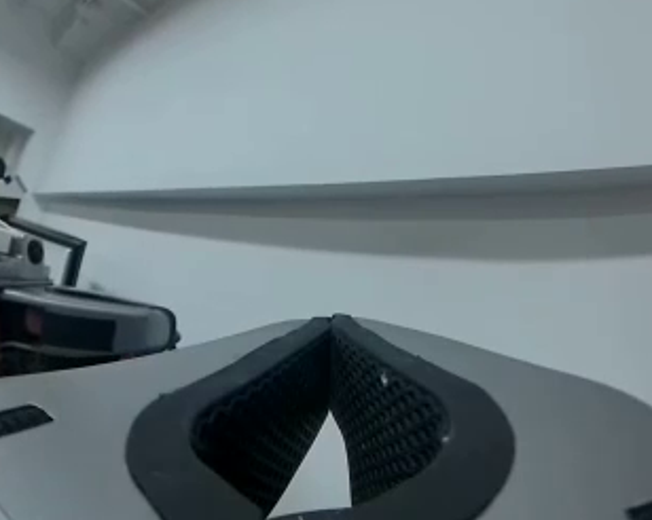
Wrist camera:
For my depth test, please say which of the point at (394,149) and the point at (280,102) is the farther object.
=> The point at (280,102) sits farther back.
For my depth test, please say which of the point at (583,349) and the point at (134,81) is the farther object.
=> The point at (134,81) sits farther back.
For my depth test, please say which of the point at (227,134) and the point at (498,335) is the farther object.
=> The point at (227,134) sits farther back.
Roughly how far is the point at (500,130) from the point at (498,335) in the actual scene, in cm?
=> They're about 46.0 centimeters apart.
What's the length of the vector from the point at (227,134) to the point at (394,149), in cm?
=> Close to 63.4 centimeters.
